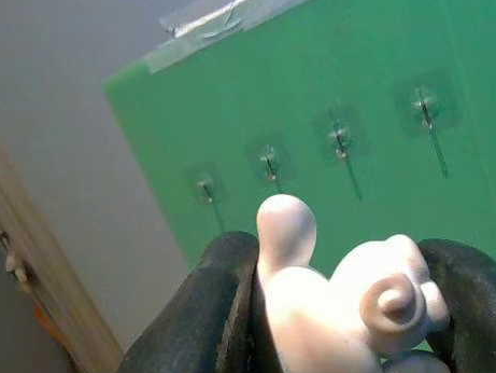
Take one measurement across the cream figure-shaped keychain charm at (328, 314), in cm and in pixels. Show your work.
Real size ≈ 3.2 cm
Endpoints: (260, 317), (448, 310)
Size in the image = √((448 - 260)² + (317 - 310)²) = 188 px
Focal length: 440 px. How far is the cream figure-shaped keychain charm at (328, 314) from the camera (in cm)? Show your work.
Distance from the camera = focal length · real size / size in the image = 440 · 3.2 / 188 = 7.5 cm
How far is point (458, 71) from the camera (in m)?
0.362
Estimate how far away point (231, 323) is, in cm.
6.6
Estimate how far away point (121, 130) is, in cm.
56.5
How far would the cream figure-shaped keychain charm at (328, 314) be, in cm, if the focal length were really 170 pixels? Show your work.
Distance from the camera = focal length · real size / size in the image = 170 · 3.2 / 188 = 2.9 cm
